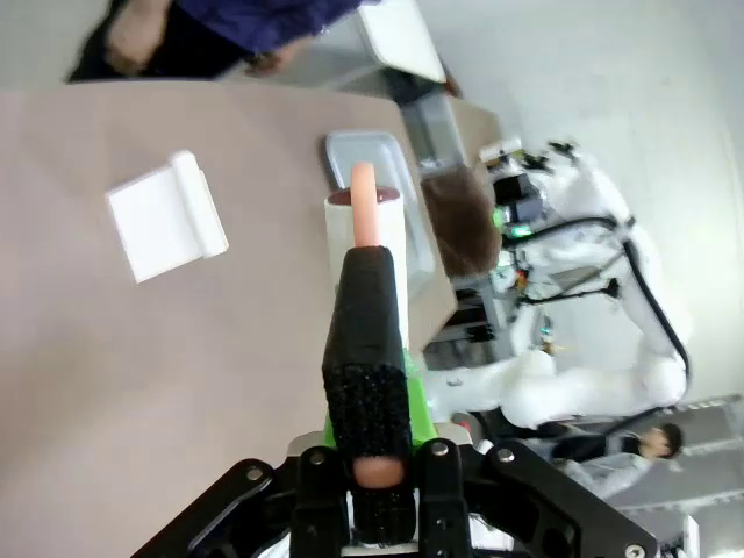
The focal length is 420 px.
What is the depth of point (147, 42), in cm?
46.0
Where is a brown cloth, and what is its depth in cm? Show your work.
Position in the image: (458, 204)
Edges: (449, 170), (479, 274)
Apparent size = sqrt((479 - 449)**2 + (274 - 170)**2) = 108 px
Real size ~ 15.9 cm
Depth = focal length * real size / apparent size = 420 * 15.9 / 108 = 61.8 cm
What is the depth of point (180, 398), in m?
0.433
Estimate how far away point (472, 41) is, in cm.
365.9
